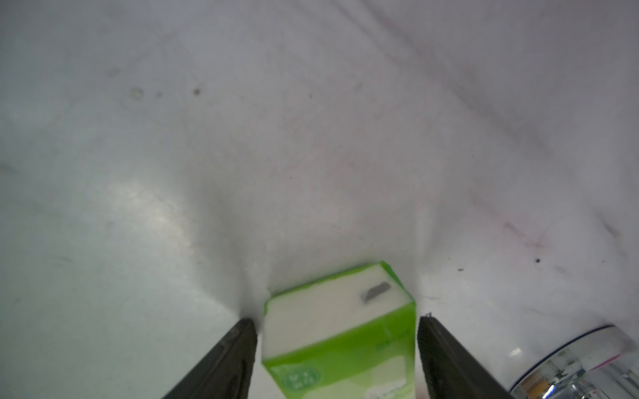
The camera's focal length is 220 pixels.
Query: From this vantage point, how far off is the light green packet?
Result: 2.9 inches
Query: Is the light green packet rightward of where the gripper currently is? True or false?
Result: True
